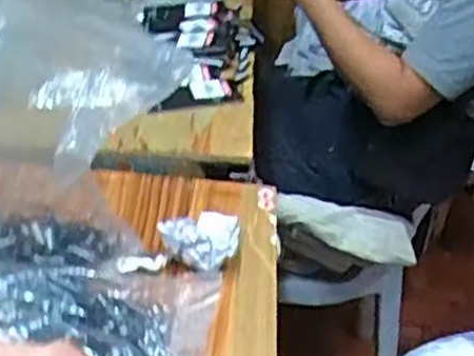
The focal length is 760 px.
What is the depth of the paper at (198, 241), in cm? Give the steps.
Edge pixels: (157, 229), (240, 229)
True span ≈ 6.7 cm
Apparent span = 240 − 157 = 83 px
Distance from the camera = focal length × true span / apparent span = 760 × 6.7 / 83 = 61.3 cm
